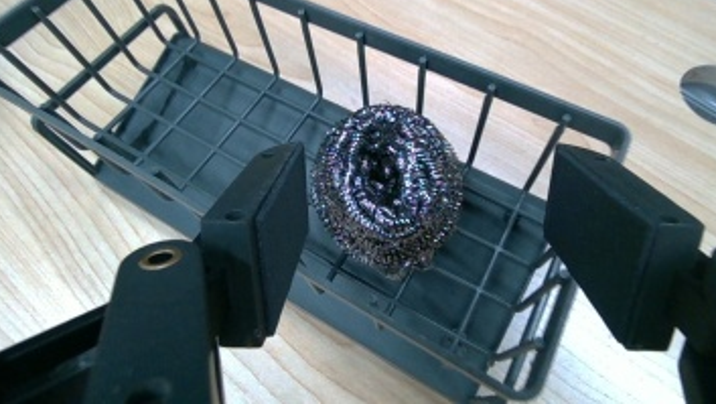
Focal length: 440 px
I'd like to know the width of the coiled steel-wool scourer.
~5.1 cm.

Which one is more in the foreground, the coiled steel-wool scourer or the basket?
The coiled steel-wool scourer.

